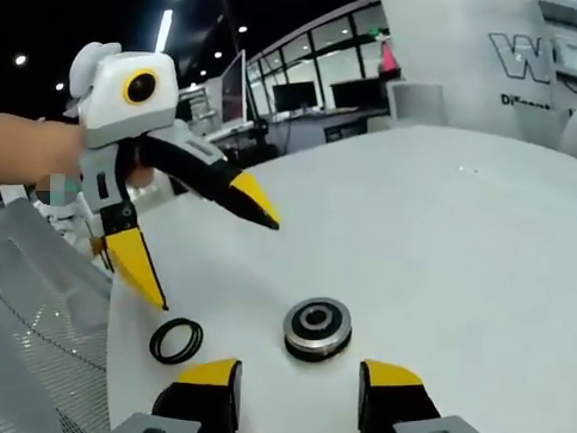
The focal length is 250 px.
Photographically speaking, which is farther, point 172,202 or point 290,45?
point 290,45

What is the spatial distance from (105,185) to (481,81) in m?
2.584

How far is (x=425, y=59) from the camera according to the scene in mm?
1821

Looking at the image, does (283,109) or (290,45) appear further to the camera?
(290,45)

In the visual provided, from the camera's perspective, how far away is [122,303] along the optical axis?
0.222 metres

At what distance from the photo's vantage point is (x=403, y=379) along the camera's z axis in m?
0.075

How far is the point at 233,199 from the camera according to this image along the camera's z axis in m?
0.188

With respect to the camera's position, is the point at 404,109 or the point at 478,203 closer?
the point at 478,203

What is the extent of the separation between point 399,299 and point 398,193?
0.209 m

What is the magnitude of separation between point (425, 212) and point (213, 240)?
26.5 cm

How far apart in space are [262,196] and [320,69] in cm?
411.4

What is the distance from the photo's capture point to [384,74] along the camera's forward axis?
201.9cm

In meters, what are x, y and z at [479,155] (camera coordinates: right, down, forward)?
(0.450, -0.156, 0.463)

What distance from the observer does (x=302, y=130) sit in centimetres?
207.6

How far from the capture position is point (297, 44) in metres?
3.592

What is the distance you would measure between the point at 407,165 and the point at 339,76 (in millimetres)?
3552

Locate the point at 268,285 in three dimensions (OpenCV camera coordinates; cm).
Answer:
(-1.7, 5.9, 21.1)

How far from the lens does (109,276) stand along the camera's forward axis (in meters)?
0.287

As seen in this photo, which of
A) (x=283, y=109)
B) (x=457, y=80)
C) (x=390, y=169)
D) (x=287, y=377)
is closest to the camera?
(x=287, y=377)

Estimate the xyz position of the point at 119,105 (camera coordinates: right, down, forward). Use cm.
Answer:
(-11.4, -7.8, 13.2)

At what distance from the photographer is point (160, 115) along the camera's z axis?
16.7 cm

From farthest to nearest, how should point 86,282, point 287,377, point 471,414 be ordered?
1. point 86,282
2. point 287,377
3. point 471,414

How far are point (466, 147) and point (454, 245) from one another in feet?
1.706
